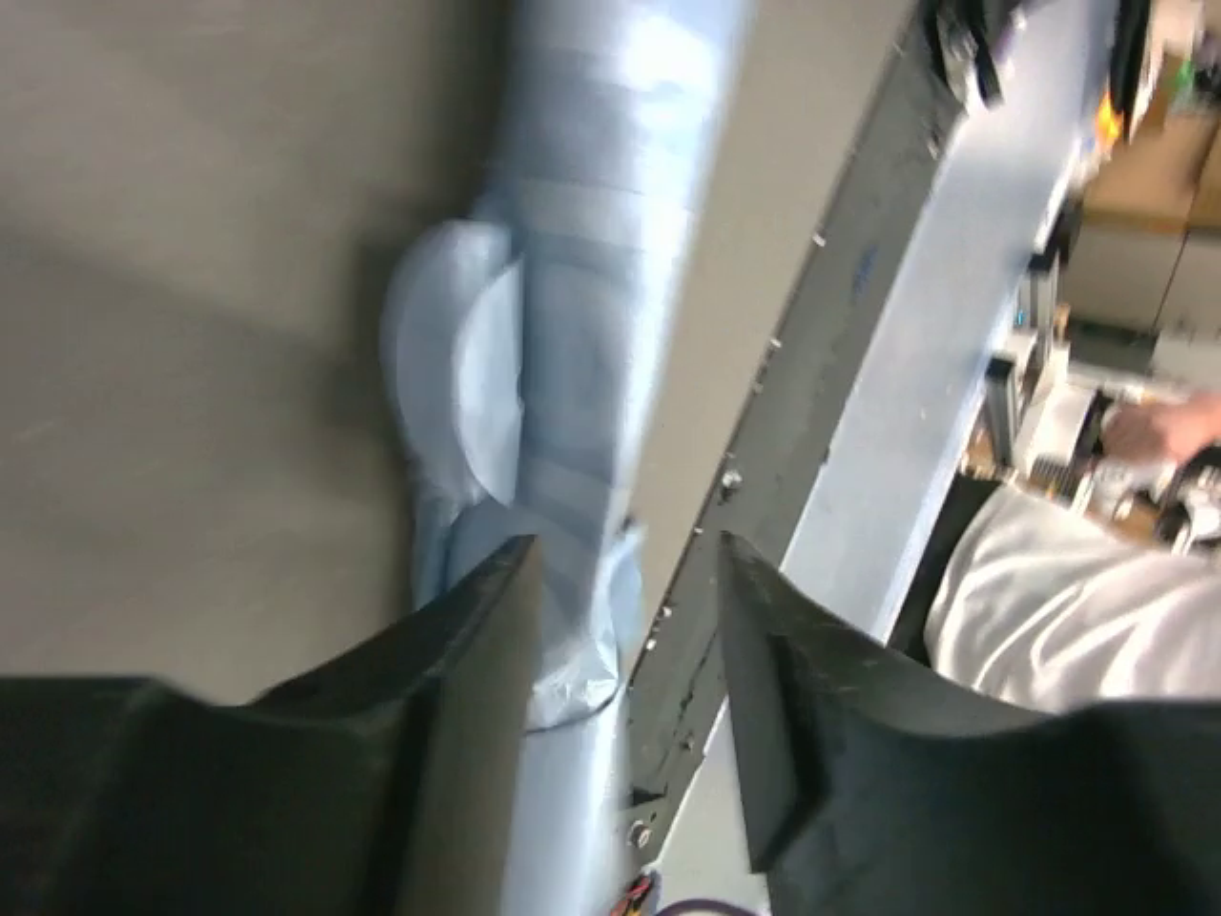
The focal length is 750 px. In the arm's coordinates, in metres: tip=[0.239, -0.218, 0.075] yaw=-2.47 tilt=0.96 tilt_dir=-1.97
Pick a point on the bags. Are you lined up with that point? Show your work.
Bags: at (594, 229)
Spot straight below the gripper: (490, 494)
Error right in the image ≈ 0.026 m
Error up in the image ≈ 0.056 m
Image right, in the arm's axes = (cos(yaw), sin(yaw)) = (cos(-2.47), sin(-2.47)) = (-0.783, -0.622)
Image up, in the arm's axes = (-sin(yaw), cos(yaw)) = (0.622, -0.783)
Move = error right · image right + error up · image up = 0.026 · (-0.783, -0.622) + 0.056 · (0.622, -0.783) = (0.014, -0.060) m
New position = tip + move = (0.239, -0.218) + (0.014, -0.060) = (0.253, -0.278) m
Distance to move = √(0.014² + (-0.060)²) = 0.062 m
Lined up (within 0.02 m)? 0.062 ≥ 0.02, so no
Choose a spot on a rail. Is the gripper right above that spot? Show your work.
Rail: at (916, 344)
Spot straight below the gripper: (490, 494)
Error right in the image ≈ 0.431 m
Error up in the image ≈ -0.085 m, after correcting for the viewing angle (in raw pixels, the point is above the landing spot)
Image right, in the arm's axes = (cos(yaw), sin(yaw)) = (cos(-2.47), sin(-2.47)) = (-0.783, -0.622)
Image up, in the arm's axes = (-sin(yaw), cos(yaw)) = (0.622, -0.783)
Move = error right · image right + error up · image up = 0.431 · (-0.783, -0.622) + (-0.085) · (0.622, -0.783) = (-0.390, -0.202) m
New position = tip + move = (0.239, -0.218) + (-0.390, -0.202) = (-0.151, -0.420) m
Distance to move = √((-0.390)² + (-0.202)²) = 0.439 m
Lined up (within 0.02 m)? 0.439 ≥ 0.02, so no
